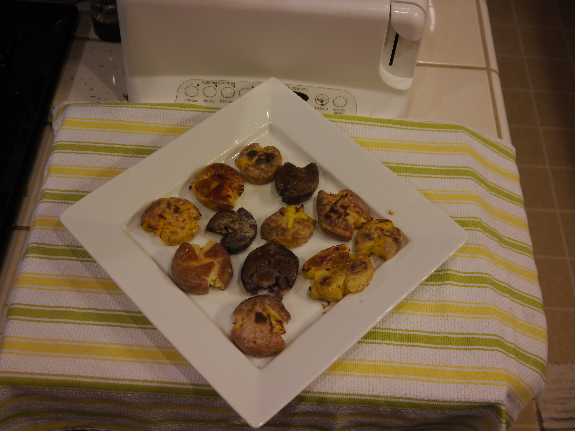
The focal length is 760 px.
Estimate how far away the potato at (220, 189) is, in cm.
84.5
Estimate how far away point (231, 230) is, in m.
0.803
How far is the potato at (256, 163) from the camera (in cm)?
86.7
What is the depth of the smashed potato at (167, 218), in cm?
81.5
